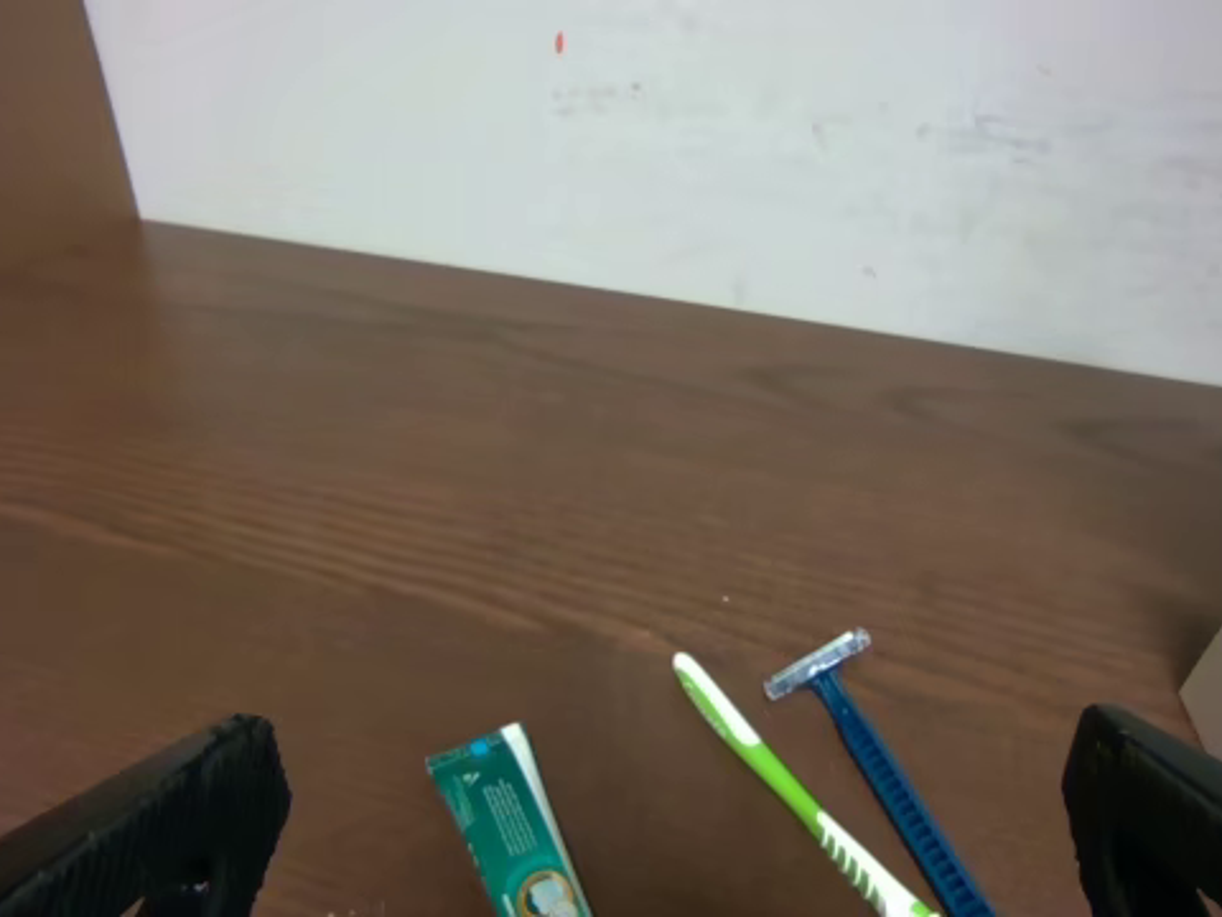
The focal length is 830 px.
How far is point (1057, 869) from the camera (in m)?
0.264
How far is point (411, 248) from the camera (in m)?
0.640
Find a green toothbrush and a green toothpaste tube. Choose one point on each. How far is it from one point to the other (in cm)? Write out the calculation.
Green toothbrush: at (871, 880), depth ~ 24.5 cm
Green toothpaste tube: at (487, 778), depth ~ 26.3 cm
Gap in the image plane ~ 12.0 cm
Depth gap = 26.3 - 24.5 = 1.8 cm
Distance = sqrt(gap in the image plane**2 + depth gap**2) = sqrt(12.0**2 + 1.8**2) = 12.1 cm
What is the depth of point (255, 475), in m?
0.404
